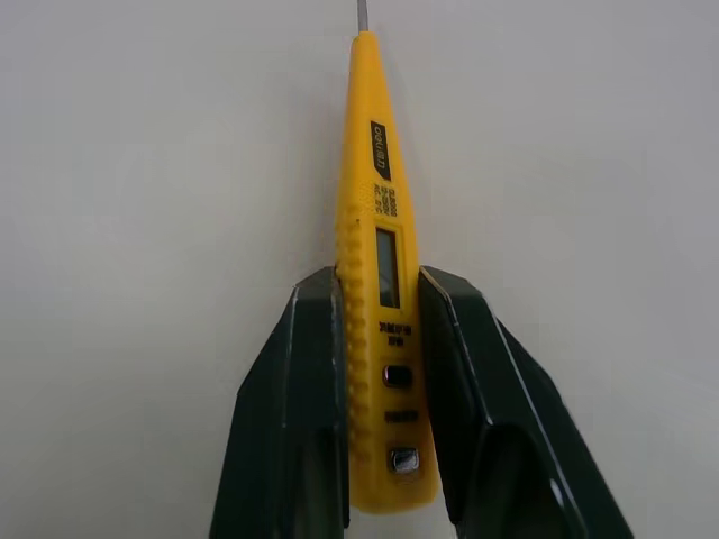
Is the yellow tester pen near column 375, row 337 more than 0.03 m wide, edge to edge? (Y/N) N
